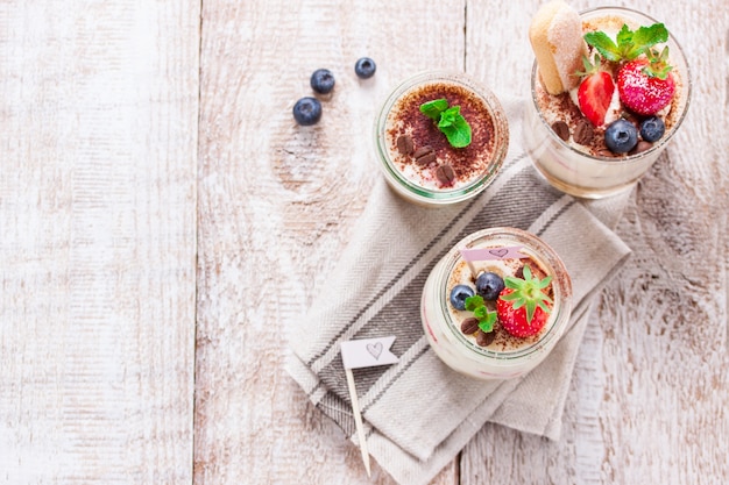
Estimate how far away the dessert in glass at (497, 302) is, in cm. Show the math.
Endpoints: (499, 226), (499, 379)
True size ≈ 8.4 cm
Size in pixels = 379 − 226 = 153 px
Focal length ≈ 1630 px
Depth = focal length × true size ÷ size in pixels = 1630 × 8.4 ÷ 153 = 89.5 cm
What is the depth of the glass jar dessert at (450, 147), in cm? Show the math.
Endpoints: (374, 138), (509, 138)
True size ≈ 7.7 cm
Size in pixels = 509 − 374 = 135 px
Depth = focal length × true size ÷ size in pixels = 1630 × 7.7 ÷ 135 = 93.0 cm
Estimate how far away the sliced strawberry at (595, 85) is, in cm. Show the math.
Endpoints: (596, 53), (594, 127)
True size ≈ 4.1 cm
Size in pixels = √((596 − 594)² + (127 − 53)²) = 74 px
Depth = focal length × true size ÷ size in pixels = 1630 × 4.1 ÷ 74 = 90.3 cm
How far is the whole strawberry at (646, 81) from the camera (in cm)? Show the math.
Endpoints: (648, 50), (647, 116)
True size ≈ 3.6 cm
Size in pixels = √((648 − 647)² + (116 − 50)²) = 66 px
Depth = focal length × true size ÷ size in pixels = 1630 × 3.6 ÷ 66 = 88.9 cm
